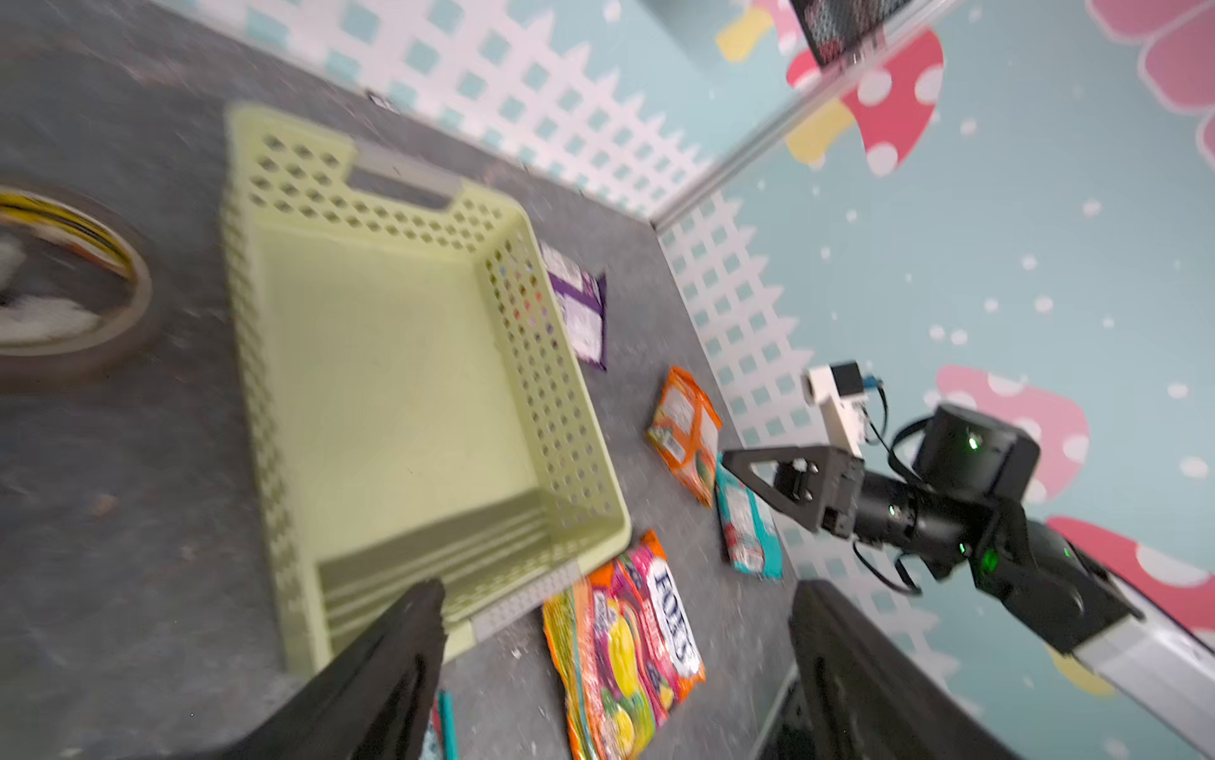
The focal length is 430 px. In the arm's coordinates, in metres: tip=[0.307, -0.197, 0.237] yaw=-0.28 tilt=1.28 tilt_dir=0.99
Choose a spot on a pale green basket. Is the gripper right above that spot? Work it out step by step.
Pale green basket: pixel (432, 449)
Where the gripper would land: (300, 683)
Offset right in the image: about 0.032 m
Offset up in the image: about 0.139 m
Image right, in the arm's axes = (cos(yaw), sin(yaw)) = (cos(-0.28), sin(-0.28)) = (0.961, -0.276)
Image up, in the arm's axes = (-sin(yaw), cos(yaw)) = (0.276, 0.961)
Move = offset right * image right + offset up * image up = 0.032 * (0.961, -0.276) + 0.139 * (0.276, 0.961) = (0.069, 0.125) m
Goal = tip + move = (0.307, -0.197) + (0.069, 0.125) = (0.376, -0.072) m
Distance to move = sqrt(0.069^2 + 0.125^2) = 0.143 m
Lined up (within 0.02 m)? 0.143 >= 0.02, so no
